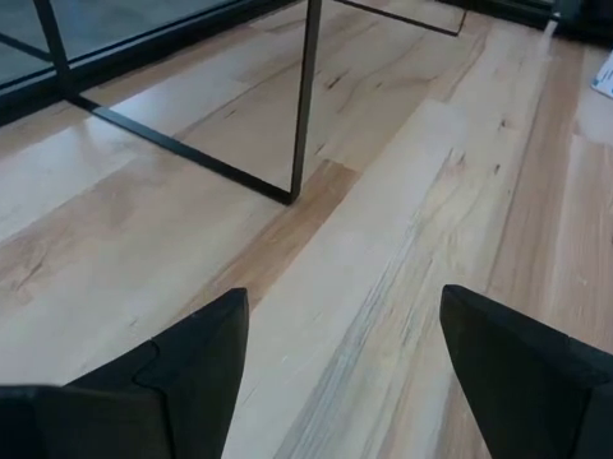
How far away from the viewer does pixel (460, 38) sit?
Approx. 0.520 m.
Checking: how far is pixel (506, 218) from my camera right now?
Approx. 0.275 m.
depth of pixel (358, 80)
Approx. 0.400 m.
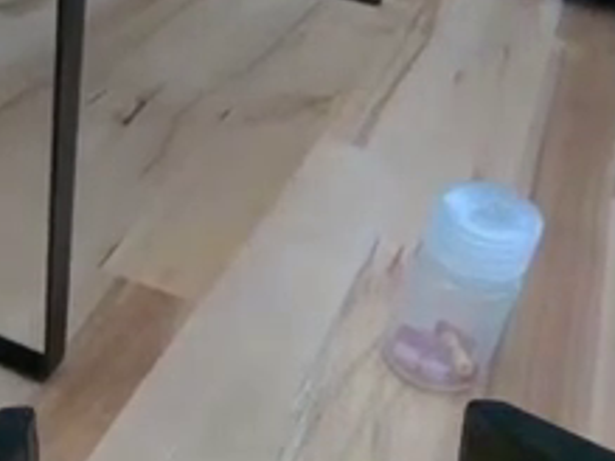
How far away from the viewer does pixel (293, 231) sit?
Approx. 0.365 m.
Checking: how far is pixel (321, 389) from my camera right now?
Approx. 0.292 m.
depth of pixel (18, 161)
Approx. 0.364 m.
